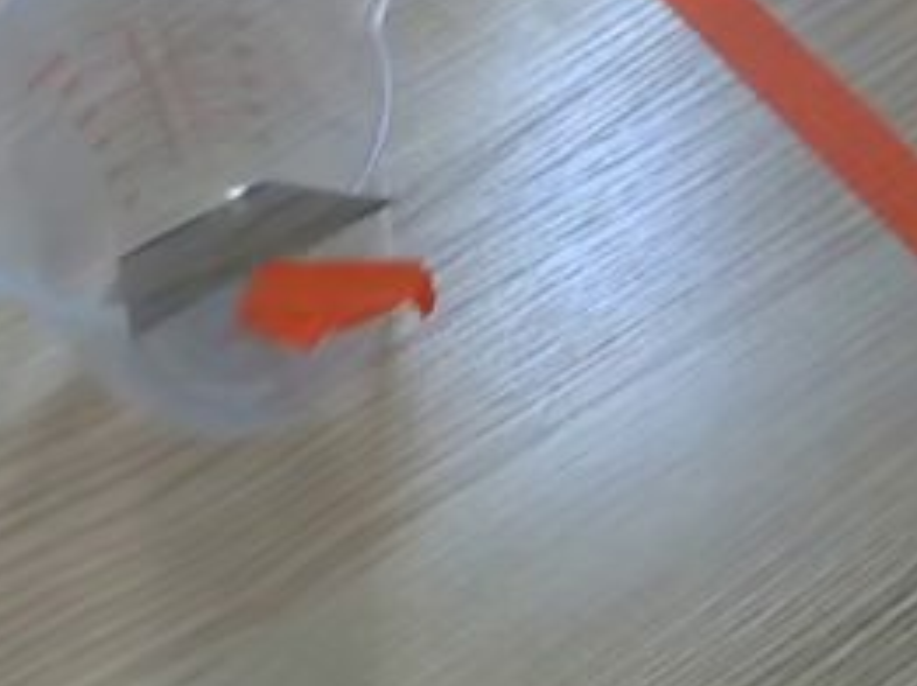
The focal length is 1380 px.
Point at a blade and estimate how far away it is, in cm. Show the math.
Location: (274, 222)
Edges: (119, 299), (332, 192)
Span in the image = √((332 − 119)² + (299 − 192)²) = 238 px
Physical span ≈ 6.0 cm
Distance from the camera = focal length × physical span / span in the image = 1380 × 6.0 / 238 = 34.8 cm
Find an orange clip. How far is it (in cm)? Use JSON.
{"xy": [299, 302], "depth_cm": 33.0}
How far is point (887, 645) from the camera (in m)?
0.288
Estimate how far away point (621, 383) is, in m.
0.322
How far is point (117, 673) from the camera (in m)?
0.305
